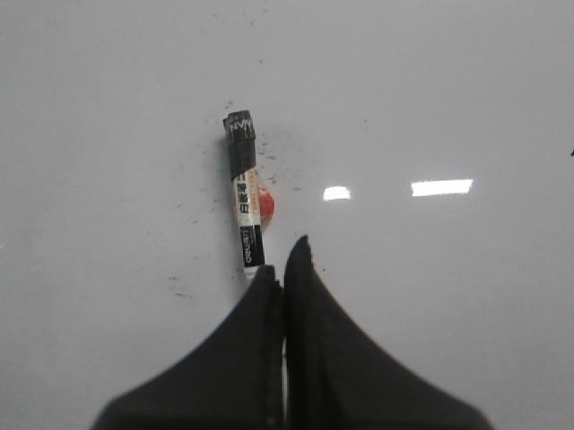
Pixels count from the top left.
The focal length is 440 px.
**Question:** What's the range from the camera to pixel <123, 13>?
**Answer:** Approximately 13.1 in.

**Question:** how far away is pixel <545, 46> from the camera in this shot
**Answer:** Approximately 13.1 in.

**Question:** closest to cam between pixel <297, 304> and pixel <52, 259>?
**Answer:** Pixel <297, 304>.

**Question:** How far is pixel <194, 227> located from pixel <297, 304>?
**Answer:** Approximately 9.1 in.

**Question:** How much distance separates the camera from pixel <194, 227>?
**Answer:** Approximately 12.7 in.

